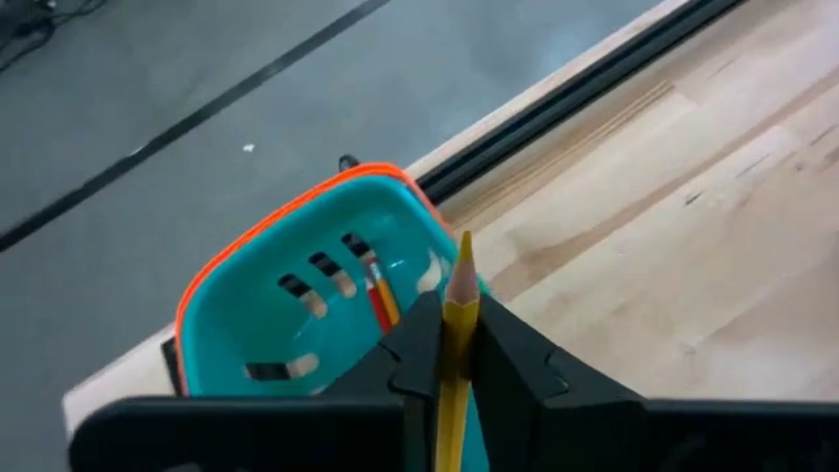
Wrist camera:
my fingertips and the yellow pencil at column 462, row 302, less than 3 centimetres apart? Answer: Yes
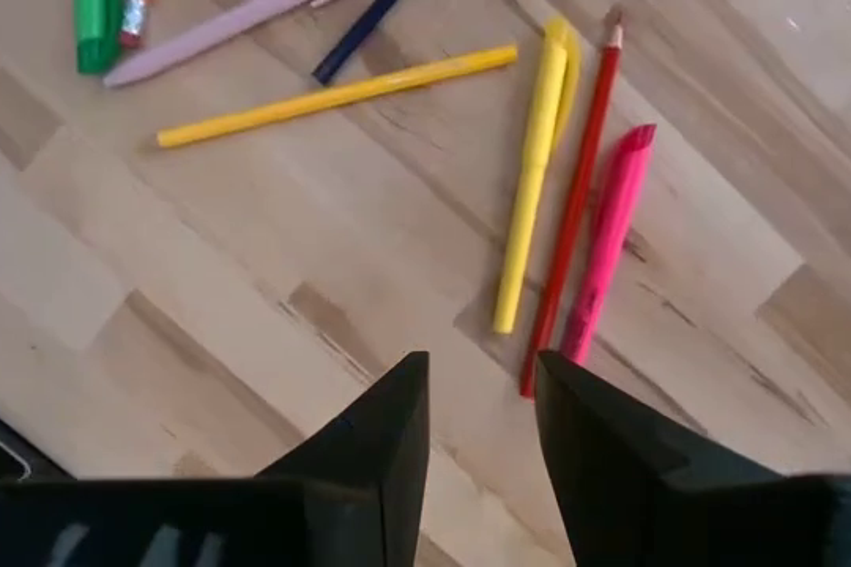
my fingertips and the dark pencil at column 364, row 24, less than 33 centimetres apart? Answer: Yes
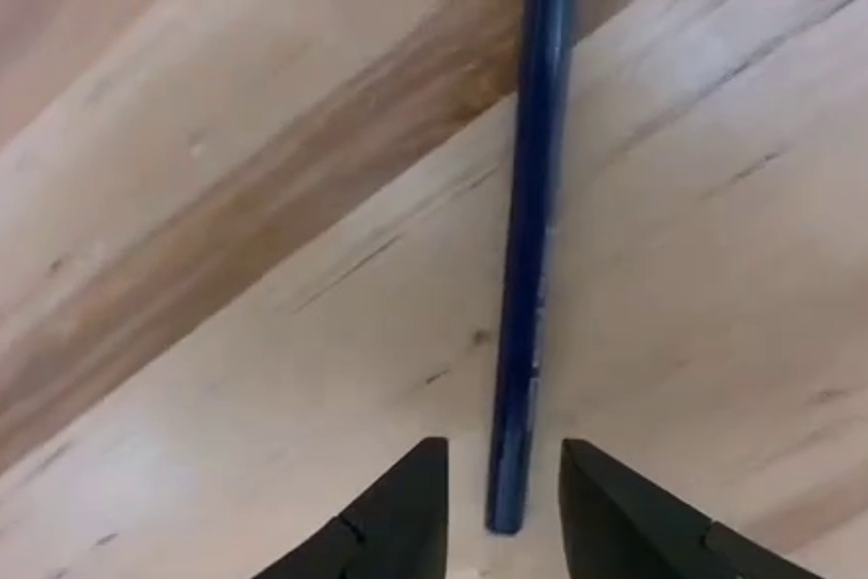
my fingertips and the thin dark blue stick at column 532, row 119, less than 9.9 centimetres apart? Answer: Yes
